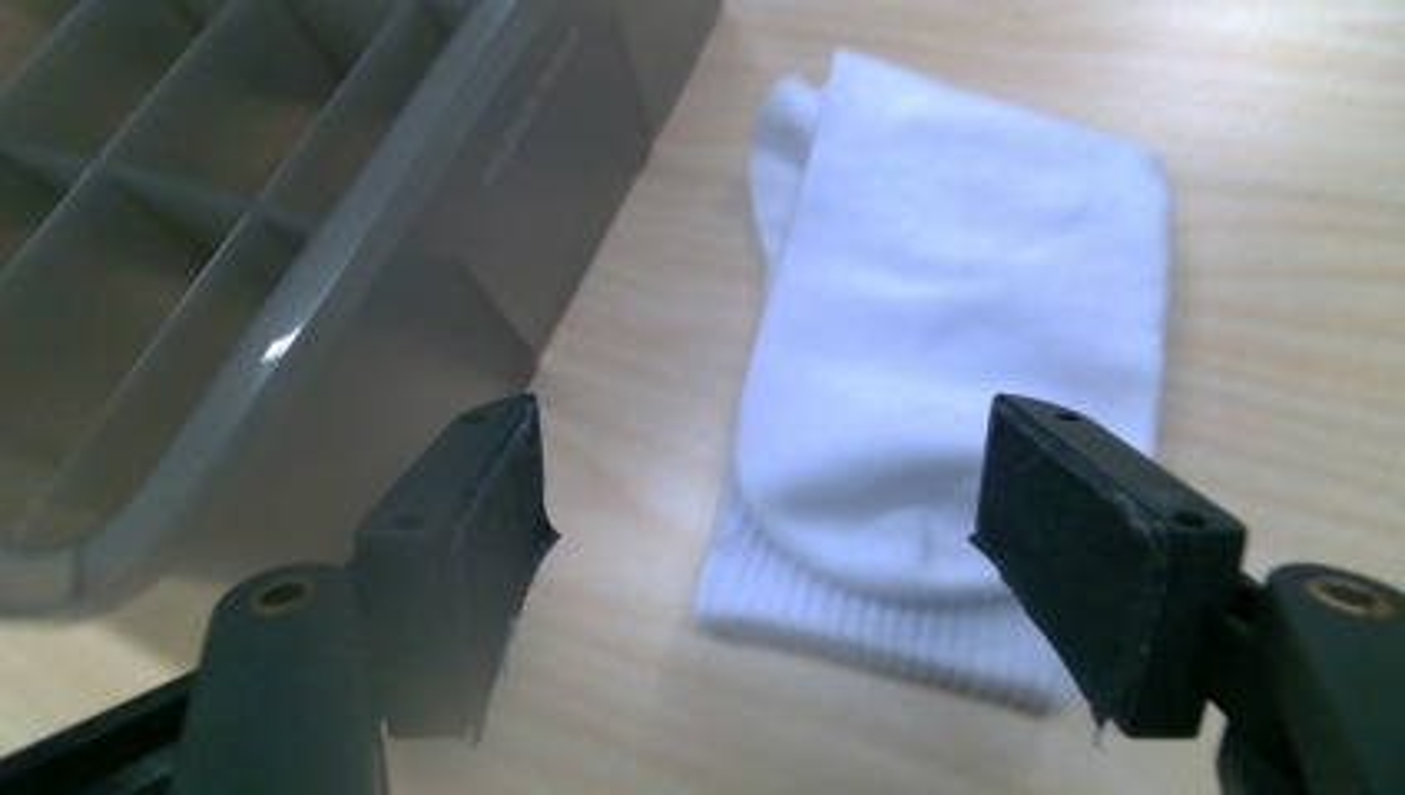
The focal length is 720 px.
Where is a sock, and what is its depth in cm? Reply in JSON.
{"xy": [946, 332], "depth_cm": 15.6}
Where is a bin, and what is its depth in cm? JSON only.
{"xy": [250, 250], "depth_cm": 16.5}
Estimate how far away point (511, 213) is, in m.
0.154
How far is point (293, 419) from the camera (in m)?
0.116
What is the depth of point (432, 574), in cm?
6.7
